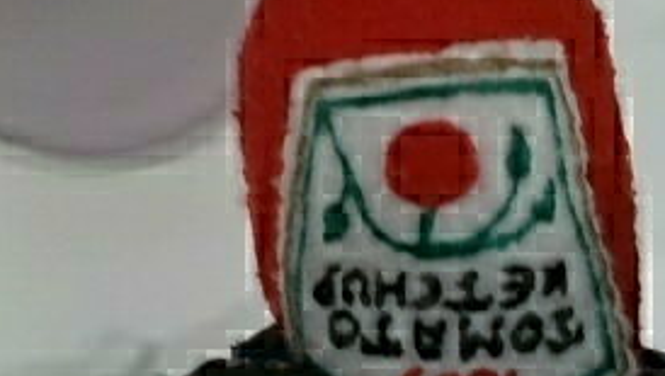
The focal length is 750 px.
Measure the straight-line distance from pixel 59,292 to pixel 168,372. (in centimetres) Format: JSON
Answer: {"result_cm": 7}
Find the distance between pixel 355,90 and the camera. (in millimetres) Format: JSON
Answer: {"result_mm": 133}
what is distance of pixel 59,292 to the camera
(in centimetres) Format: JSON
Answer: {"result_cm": 40}
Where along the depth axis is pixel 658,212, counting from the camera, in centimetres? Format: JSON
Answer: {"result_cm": 41}
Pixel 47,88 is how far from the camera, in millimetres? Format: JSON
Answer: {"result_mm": 402}
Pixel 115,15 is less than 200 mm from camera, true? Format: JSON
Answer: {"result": false}
